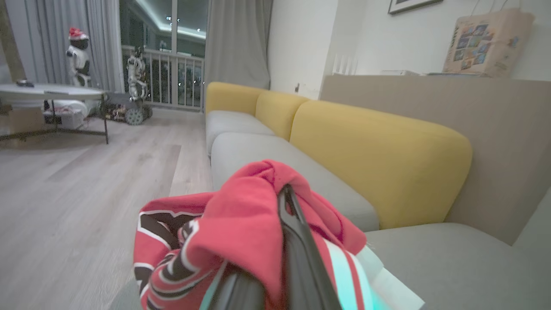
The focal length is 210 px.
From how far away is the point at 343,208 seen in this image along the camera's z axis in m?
0.779

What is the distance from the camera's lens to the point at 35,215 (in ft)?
3.194

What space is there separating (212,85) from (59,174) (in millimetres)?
1791

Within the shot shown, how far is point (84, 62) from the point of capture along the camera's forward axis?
2596 millimetres

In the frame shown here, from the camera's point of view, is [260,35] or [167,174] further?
[260,35]

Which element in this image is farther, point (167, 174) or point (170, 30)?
point (170, 30)

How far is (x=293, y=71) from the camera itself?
8.418 feet

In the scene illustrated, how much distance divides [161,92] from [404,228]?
3837 millimetres

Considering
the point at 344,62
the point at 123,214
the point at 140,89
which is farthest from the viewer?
the point at 140,89

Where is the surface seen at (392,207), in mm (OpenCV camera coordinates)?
(440, 198, 807)

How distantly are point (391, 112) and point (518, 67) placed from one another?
0.513m

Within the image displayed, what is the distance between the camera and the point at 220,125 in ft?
5.973

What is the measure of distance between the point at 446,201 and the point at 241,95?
2420 millimetres

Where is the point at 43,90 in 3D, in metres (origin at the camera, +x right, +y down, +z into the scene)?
(-1.826, -0.509, 1.625)

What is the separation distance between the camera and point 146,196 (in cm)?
126.9

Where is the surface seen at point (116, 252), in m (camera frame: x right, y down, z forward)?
(-0.644, 0.395, 0.861)

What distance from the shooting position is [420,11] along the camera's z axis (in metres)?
1.384

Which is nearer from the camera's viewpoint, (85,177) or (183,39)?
(85,177)

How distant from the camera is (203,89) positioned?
3533mm

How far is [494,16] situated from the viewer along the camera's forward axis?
915 millimetres

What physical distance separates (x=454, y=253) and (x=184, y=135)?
2599mm

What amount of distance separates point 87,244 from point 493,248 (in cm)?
146.5

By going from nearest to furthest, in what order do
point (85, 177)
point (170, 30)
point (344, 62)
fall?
point (85, 177)
point (344, 62)
point (170, 30)
